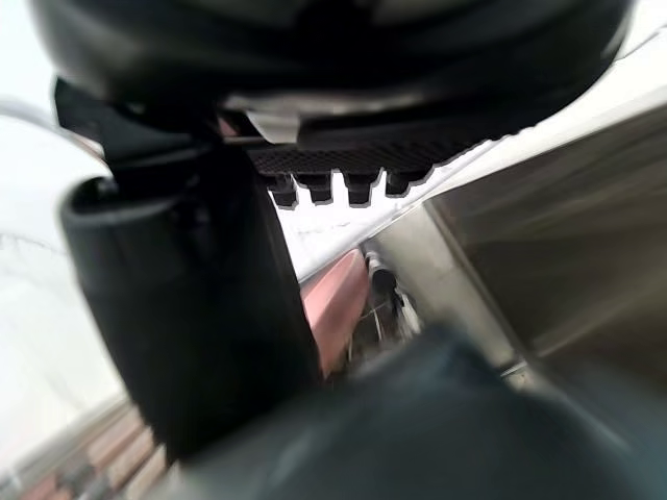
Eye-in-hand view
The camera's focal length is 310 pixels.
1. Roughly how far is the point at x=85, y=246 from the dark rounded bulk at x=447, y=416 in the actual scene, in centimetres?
6
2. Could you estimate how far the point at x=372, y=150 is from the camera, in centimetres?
7
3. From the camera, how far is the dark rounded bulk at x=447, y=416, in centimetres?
6
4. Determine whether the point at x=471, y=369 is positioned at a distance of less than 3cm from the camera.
No
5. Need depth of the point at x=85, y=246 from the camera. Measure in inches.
2
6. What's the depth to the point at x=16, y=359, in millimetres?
529
